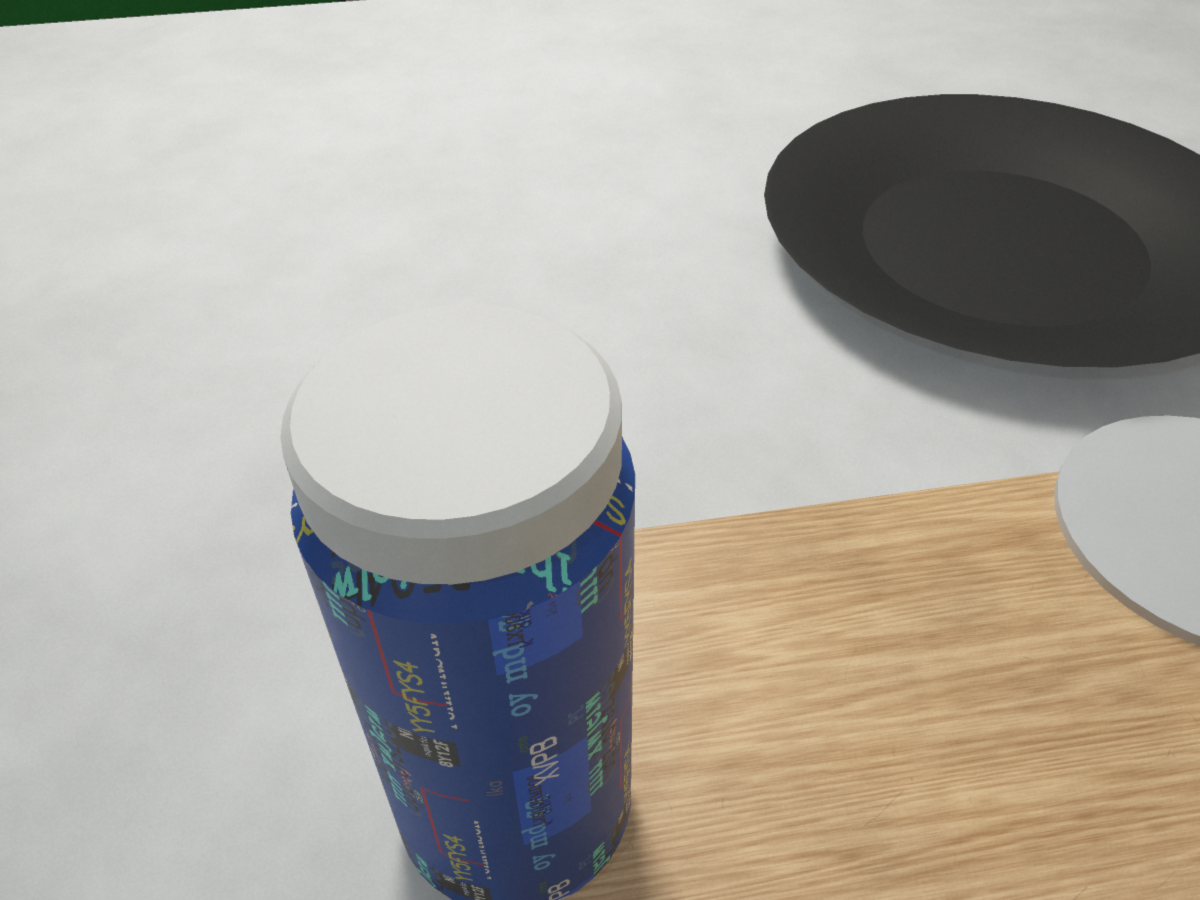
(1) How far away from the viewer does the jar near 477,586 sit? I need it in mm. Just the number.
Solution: 160
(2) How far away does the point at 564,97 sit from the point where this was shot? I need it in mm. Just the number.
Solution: 563
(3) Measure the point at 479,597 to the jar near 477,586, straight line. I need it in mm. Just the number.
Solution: 2
